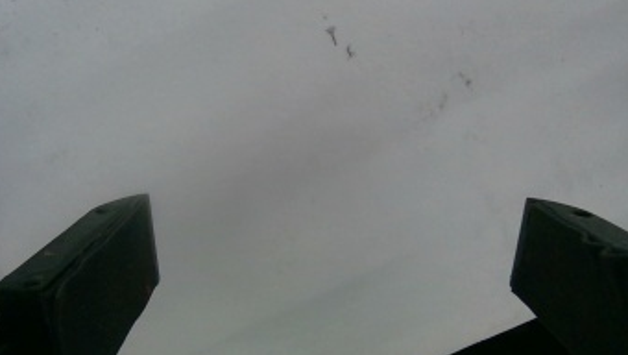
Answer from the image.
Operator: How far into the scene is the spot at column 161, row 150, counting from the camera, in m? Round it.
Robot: Approximately 0.17 m.
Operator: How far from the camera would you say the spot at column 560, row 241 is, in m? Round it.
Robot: Approximately 0.08 m.
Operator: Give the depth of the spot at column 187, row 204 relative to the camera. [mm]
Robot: Approximately 174 mm.
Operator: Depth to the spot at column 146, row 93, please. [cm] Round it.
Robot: Approximately 16 cm.
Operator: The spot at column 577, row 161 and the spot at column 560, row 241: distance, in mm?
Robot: Approximately 129 mm.
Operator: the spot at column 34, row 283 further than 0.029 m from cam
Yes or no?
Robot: Yes.
